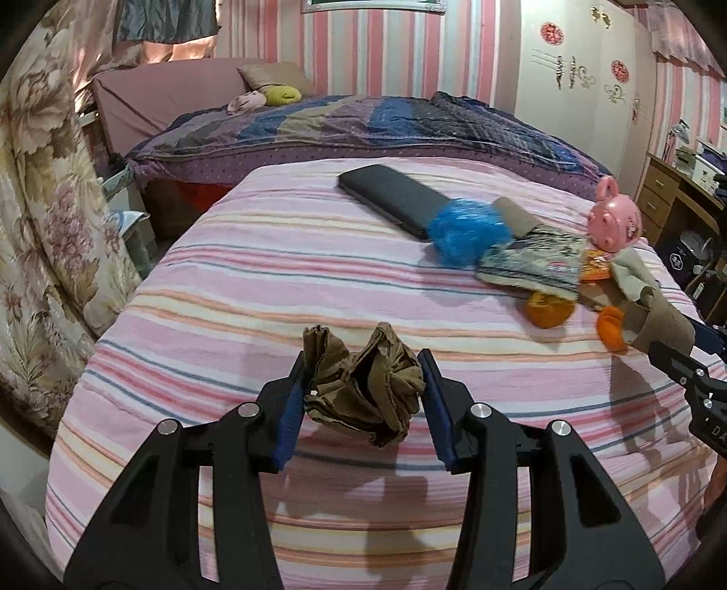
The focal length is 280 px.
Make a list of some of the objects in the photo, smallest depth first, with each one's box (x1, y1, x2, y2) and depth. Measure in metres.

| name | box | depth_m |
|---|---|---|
| orange fruit | [525, 292, 575, 329] | 0.174 |
| bed | [47, 158, 714, 590] | 0.183 |
| blue plastic bag | [427, 199, 513, 267] | 0.204 |
| orange snack wrapper | [580, 250, 611, 282] | 0.220 |
| black rectangular case | [339, 165, 450, 241] | 0.286 |

